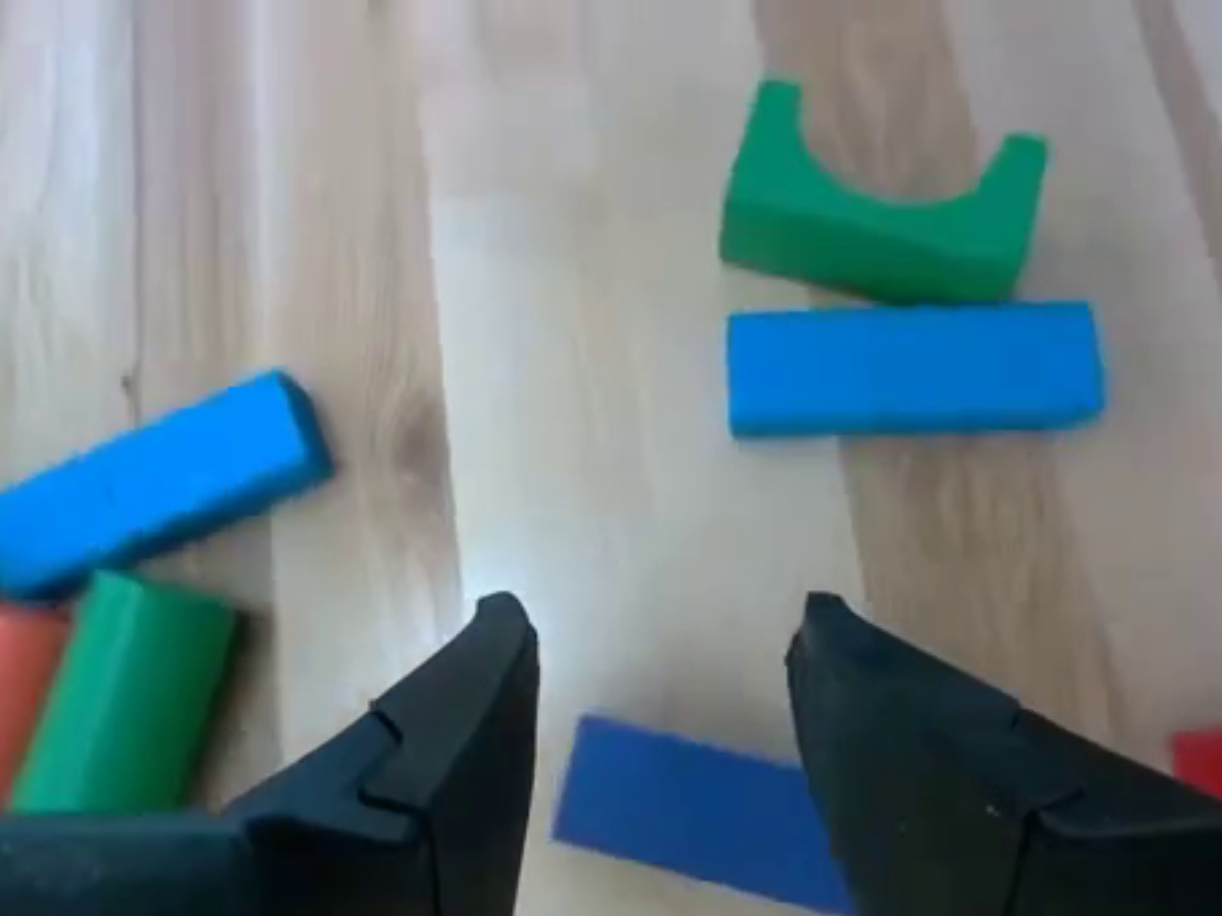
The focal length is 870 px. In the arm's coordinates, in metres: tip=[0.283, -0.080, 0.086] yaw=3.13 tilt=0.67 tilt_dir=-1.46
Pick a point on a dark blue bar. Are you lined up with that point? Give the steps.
Dark blue bar: at (696, 807)
Spot straight below the gripper: (666, 698)
Error right in the picture: about 0.005 m
Error up in the picture: about -0.022 m
Picture right, in the arm's axes = (cos(yaw), sin(yaw)) = (cos(3.13), sin(3.13)) = (-1.000, 0.012)
Picture up, in the arm's axes = (-sin(yaw), cos(yaw)) = (-0.012, -1.000)
Move = error right * picture right + error up * picture up = 0.005 * (-1.000, 0.012) + (-0.022) * (-0.012, -1.000) = (-0.005, 0.022) m
New position = tip + move = (0.283, -0.080) + (-0.005, 0.022) = (0.278, -0.058) m
Length of the move = sqrt((-0.005)^2 + 0.022^2) = 0.023 m
Lined up (within 0.02 m)? 0.023 >= 0.02, so no
